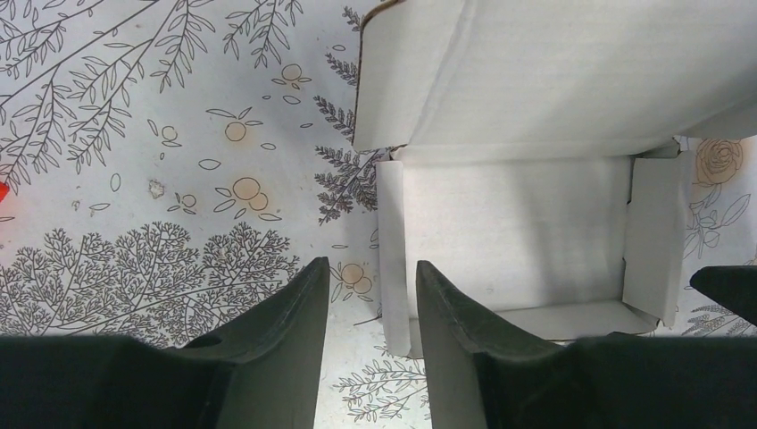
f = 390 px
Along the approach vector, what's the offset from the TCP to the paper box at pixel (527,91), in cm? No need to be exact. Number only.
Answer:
2
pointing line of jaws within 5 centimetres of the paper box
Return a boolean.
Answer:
False
